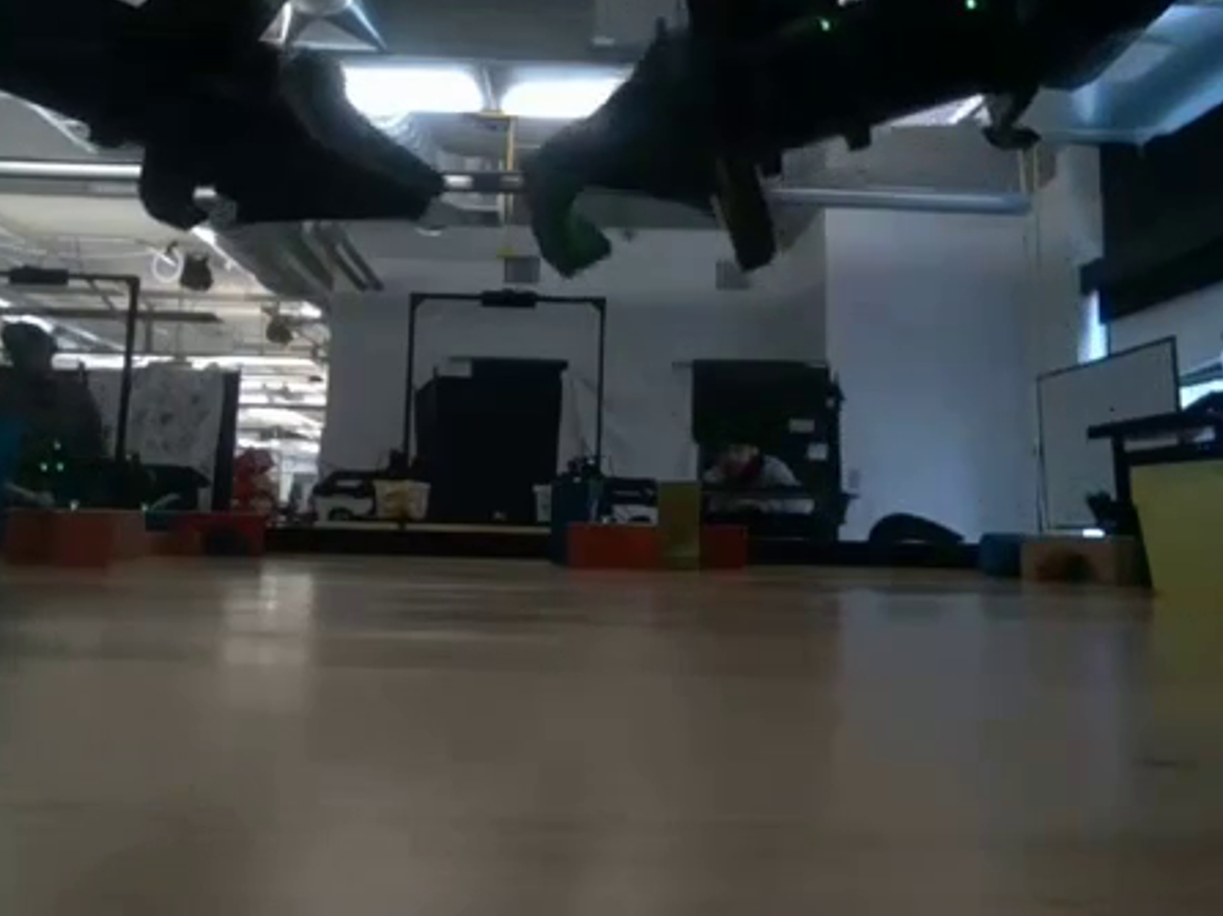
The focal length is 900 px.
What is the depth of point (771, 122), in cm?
39.5
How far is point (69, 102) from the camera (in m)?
0.383
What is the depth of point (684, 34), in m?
0.391
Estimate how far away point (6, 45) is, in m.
0.369
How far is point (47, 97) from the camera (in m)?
0.384
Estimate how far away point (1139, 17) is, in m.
0.368
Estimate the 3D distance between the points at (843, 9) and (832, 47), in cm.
2.0
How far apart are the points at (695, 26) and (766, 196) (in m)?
0.128
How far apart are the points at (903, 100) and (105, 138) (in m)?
0.350
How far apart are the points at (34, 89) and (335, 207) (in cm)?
13.6
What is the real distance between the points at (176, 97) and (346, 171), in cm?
8.0
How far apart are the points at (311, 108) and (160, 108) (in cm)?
12.7
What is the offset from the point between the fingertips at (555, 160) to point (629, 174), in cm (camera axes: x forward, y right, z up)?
-0.7, 3.5, -0.8
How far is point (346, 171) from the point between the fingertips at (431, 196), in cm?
4.8
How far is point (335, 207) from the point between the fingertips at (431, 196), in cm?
5.0
